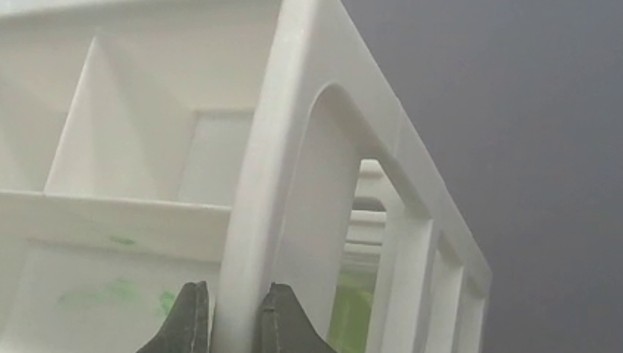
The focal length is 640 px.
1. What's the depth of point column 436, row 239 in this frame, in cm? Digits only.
24.1
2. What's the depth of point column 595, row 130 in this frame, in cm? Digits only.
52.9
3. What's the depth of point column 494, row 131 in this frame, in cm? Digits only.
56.8
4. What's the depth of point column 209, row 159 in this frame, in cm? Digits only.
23.0
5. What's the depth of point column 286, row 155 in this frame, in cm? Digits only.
14.4
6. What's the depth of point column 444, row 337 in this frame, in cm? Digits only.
25.7
